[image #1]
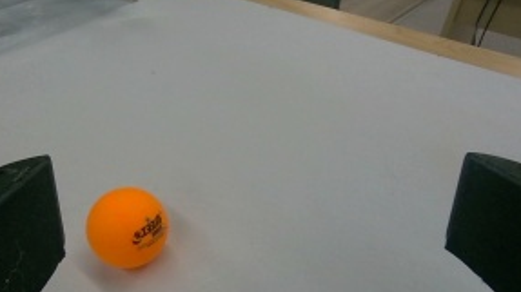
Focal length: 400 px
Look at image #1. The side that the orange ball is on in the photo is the left.
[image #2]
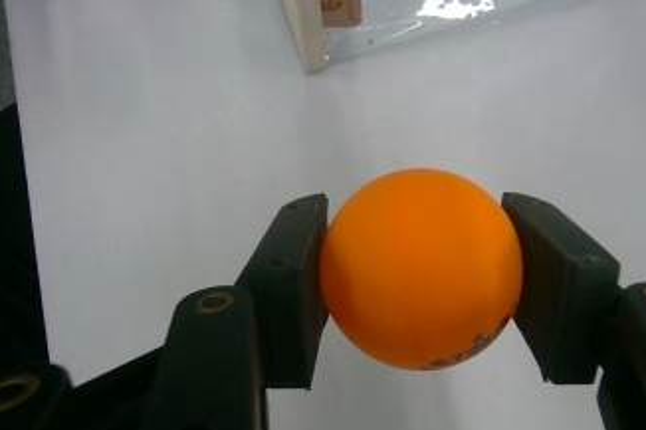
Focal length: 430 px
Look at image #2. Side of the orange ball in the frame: right.
